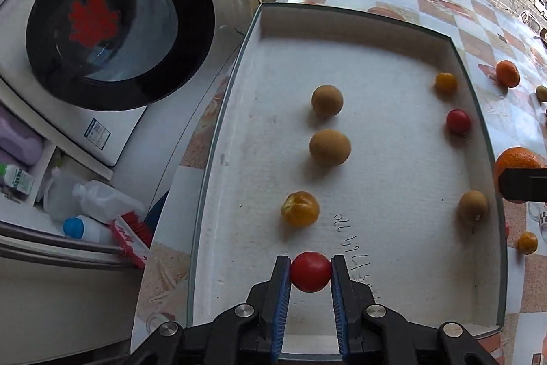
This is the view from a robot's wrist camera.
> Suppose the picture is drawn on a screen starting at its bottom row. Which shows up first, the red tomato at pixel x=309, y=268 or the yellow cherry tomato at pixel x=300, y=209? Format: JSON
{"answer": "the red tomato"}
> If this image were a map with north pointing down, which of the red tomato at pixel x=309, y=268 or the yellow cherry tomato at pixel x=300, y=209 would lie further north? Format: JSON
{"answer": "the red tomato"}
